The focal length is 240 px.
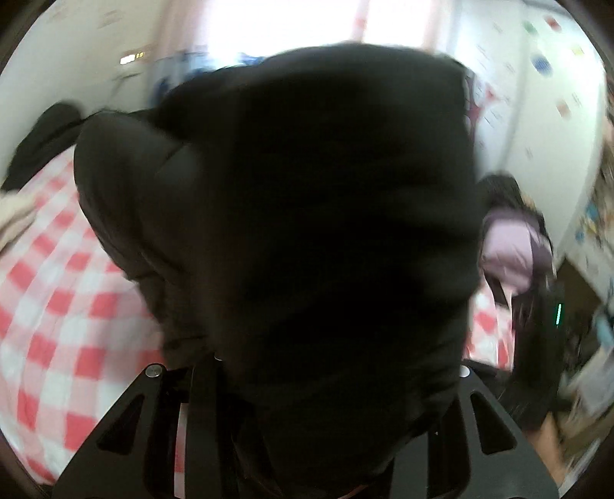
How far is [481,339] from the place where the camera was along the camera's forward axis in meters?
0.356

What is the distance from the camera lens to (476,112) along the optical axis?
46.28 inches

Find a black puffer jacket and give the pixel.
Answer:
[307,215]

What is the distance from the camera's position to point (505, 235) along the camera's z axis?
608 mm

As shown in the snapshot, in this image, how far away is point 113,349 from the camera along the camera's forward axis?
212 millimetres

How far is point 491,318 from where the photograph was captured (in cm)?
40.8

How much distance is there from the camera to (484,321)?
400 millimetres

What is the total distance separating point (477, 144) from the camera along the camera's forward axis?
1.245 meters

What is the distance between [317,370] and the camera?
6.6 centimetres

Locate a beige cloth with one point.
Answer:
(15,219)

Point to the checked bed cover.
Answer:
(58, 307)
